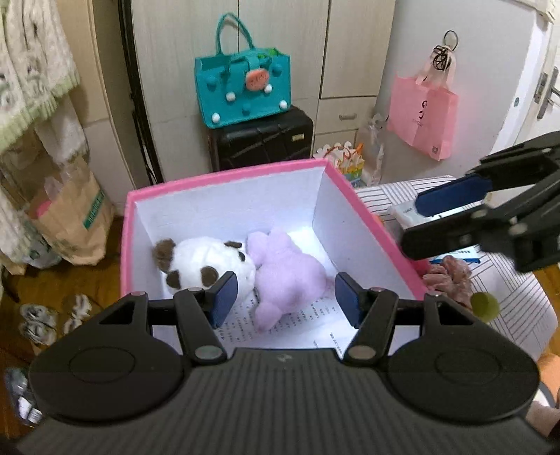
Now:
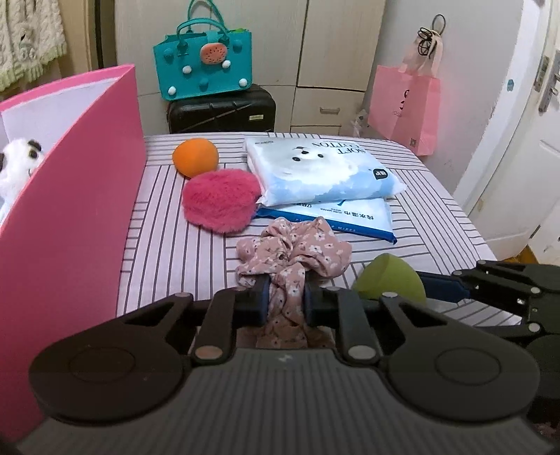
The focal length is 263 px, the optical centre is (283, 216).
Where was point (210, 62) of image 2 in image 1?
[255, 89]
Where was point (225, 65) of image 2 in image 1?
[267, 90]
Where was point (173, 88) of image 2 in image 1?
[217, 115]
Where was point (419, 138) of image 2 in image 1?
[441, 146]
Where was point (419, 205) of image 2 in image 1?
hidden
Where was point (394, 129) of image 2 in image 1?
[415, 136]
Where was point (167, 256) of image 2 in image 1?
hidden
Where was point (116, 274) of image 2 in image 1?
hidden
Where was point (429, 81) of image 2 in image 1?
[447, 96]
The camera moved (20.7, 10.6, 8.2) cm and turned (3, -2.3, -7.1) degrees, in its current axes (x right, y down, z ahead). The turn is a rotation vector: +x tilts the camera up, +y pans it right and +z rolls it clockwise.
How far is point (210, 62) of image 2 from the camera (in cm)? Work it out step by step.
In image 1: (255, 89)
Lens distortion: too large to triangulate
Depth by eye ≈ 66.4 cm
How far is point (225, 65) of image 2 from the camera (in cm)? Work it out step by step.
In image 1: (267, 90)
Lens distortion: too large to triangulate
Depth by eye ≈ 70.0 cm
